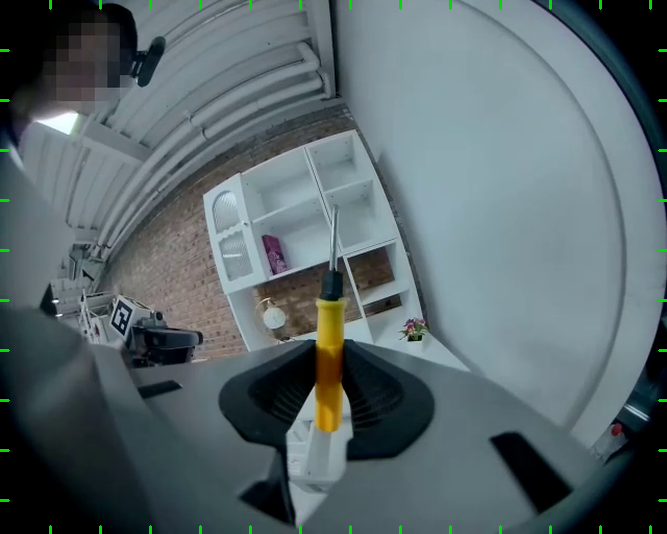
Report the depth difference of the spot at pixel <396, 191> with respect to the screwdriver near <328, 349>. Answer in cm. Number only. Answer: 86.3
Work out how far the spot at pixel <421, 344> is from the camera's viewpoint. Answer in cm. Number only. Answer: 58.3
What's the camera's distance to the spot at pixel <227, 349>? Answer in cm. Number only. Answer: 117.9
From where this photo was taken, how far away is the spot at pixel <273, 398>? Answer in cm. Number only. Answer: 6.1
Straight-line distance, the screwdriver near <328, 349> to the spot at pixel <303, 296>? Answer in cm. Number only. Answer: 106.1
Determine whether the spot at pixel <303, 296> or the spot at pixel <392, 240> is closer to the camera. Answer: spot at pixel <392, 240>
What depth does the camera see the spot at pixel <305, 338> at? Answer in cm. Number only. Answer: 102.4
